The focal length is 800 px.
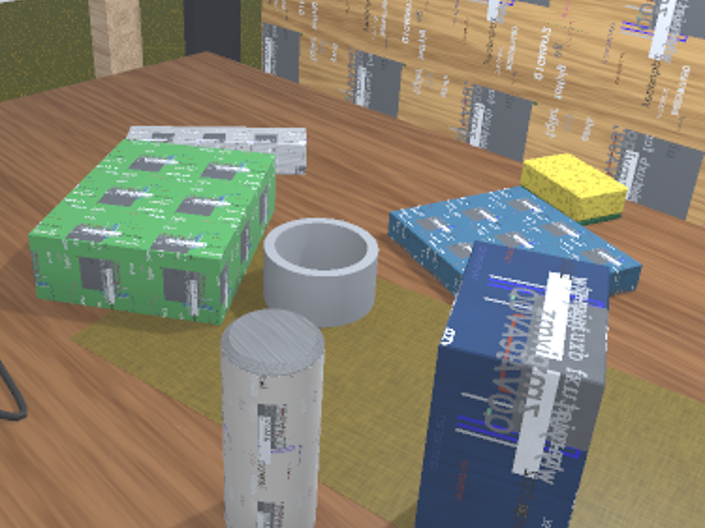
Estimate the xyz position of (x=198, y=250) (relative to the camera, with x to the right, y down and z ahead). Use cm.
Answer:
(-11.9, -1.0, 60.8)

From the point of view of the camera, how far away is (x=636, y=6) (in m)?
0.917

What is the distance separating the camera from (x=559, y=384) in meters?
0.337

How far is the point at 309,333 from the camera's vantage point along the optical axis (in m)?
0.412

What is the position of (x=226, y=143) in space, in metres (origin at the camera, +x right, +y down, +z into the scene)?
(-0.137, -0.131, 0.850)

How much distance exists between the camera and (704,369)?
634 millimetres

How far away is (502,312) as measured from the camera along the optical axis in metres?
0.368

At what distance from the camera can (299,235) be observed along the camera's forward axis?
0.689 m

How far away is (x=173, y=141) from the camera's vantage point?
84.4cm

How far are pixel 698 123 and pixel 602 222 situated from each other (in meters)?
0.204

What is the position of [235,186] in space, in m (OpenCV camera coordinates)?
(-0.105, -0.069, 0.704)

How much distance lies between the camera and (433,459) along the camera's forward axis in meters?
0.378

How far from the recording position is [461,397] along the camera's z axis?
0.355 m
